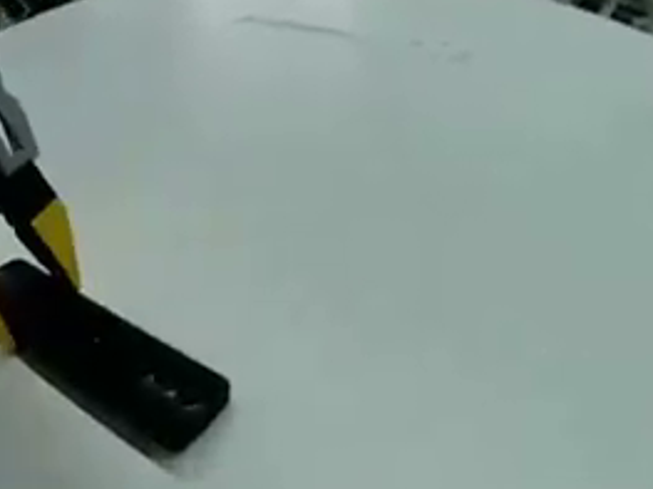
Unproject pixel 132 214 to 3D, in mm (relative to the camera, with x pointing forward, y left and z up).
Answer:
(298, 115, 19)

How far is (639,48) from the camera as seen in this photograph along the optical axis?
709 mm

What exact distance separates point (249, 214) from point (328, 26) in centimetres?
40.3

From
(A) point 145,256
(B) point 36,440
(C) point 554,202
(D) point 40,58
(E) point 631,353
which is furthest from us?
(D) point 40,58

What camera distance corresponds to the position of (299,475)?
0.177 metres

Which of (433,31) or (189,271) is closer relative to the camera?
(189,271)

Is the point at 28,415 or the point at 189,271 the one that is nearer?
the point at 28,415

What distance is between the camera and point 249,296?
24.8cm

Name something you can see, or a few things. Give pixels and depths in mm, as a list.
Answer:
- remote (112, 366): 202 mm

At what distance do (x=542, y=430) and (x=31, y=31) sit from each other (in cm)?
85.8

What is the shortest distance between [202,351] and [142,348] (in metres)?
0.027

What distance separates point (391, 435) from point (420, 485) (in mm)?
24

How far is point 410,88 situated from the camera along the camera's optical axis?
1.496ft

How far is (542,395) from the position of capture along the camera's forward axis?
0.207 m

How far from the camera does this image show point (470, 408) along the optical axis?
20.1 centimetres

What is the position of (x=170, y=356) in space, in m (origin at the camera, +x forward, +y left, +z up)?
(0.204, 0.064, -0.046)

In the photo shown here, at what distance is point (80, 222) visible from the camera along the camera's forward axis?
0.956 ft

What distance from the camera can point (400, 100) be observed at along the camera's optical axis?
0.433 metres
